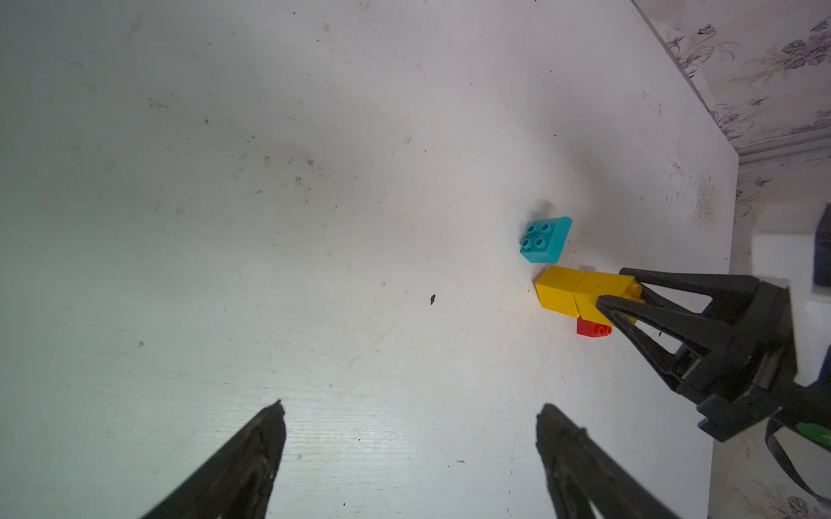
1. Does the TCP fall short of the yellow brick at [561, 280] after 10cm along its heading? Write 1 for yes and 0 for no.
1
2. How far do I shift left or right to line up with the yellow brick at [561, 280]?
Right: 15cm
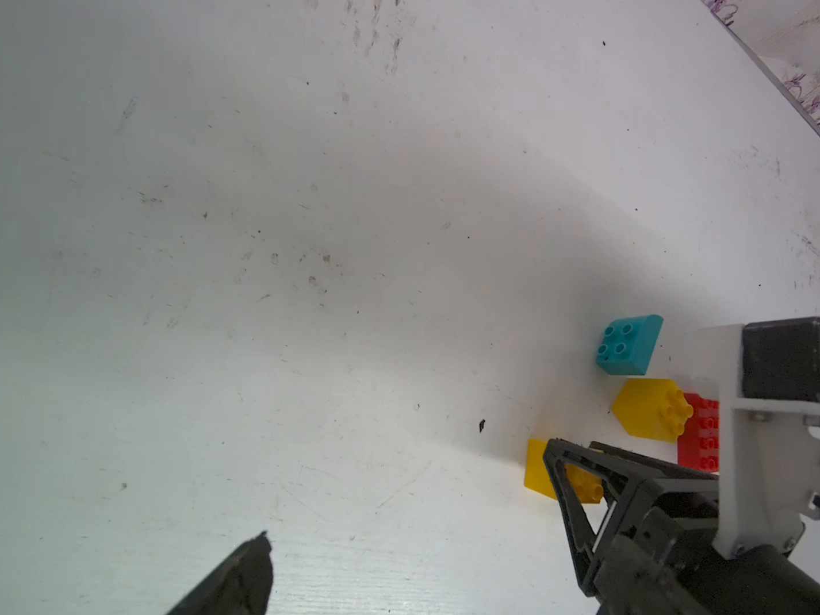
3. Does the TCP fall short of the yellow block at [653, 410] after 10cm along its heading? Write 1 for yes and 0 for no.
1
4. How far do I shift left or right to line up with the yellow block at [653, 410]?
Right: 16cm
